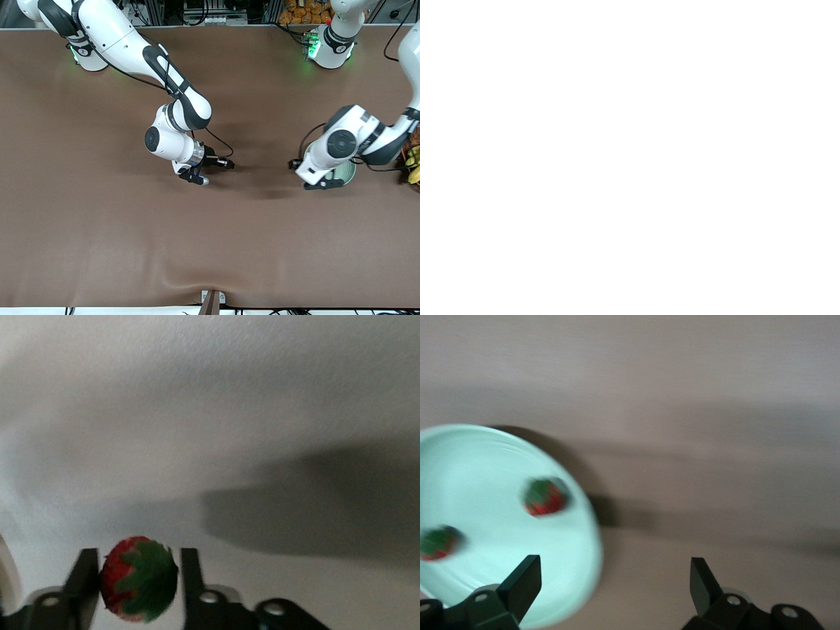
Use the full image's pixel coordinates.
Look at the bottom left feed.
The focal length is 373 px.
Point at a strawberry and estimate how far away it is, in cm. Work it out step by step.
Location: (136, 580)
Edge pixels: (136, 621), (141, 535)
Size in the image = sqrt((141 - 136)^2 + (621 - 535)^2) = 86 px
True size ≈ 3.2 cm
Depth = focal length * true size / size in the image = 373 * 3.2 / 86 = 13.9 cm
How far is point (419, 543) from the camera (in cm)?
12.6
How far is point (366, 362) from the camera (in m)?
0.116
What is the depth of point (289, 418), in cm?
13.8
